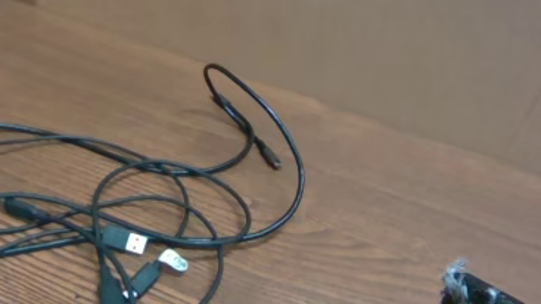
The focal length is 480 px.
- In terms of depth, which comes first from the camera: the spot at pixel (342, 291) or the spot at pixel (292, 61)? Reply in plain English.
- The spot at pixel (342, 291) sits closer.
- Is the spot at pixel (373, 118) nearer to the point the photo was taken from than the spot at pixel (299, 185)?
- No.
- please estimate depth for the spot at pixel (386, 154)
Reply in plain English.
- About 55.9 centimeters from the camera.
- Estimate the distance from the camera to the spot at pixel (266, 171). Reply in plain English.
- The spot at pixel (266, 171) sits about 46.3 centimeters away.
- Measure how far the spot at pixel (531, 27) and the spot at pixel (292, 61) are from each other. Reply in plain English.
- I get 26.6 centimeters.
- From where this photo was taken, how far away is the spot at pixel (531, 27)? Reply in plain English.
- I'd estimate 54.6 centimeters.
